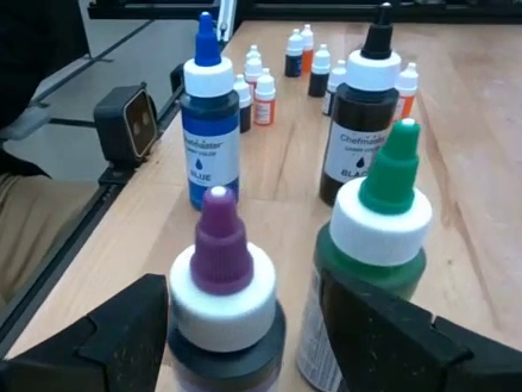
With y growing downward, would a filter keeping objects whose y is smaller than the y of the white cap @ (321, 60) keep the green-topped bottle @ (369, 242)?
no
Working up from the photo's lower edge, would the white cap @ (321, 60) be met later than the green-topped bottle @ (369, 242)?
yes
